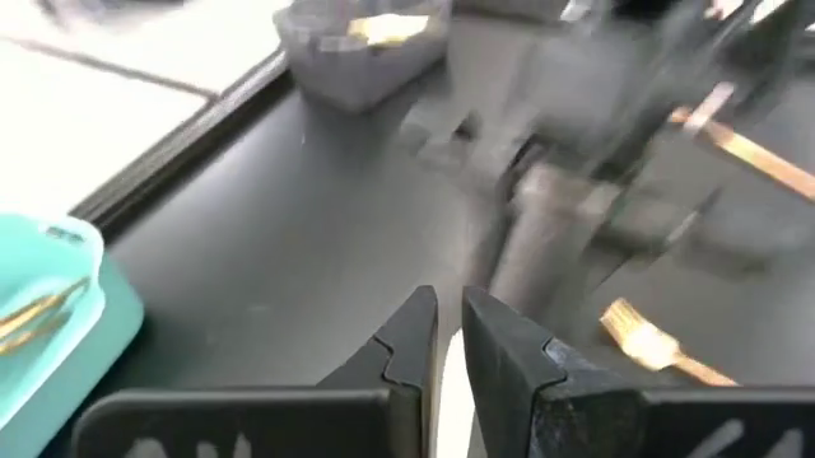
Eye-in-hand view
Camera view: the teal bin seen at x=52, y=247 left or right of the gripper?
left
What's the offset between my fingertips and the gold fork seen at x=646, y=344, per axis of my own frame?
14.5 centimeters to the right, 10.7 centimeters down, 13.5 centimeters forward
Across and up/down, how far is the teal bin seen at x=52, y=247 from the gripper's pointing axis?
28.0 centimeters to the left, 5.9 centimeters down
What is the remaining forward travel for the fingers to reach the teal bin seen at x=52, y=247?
18.6 centimeters
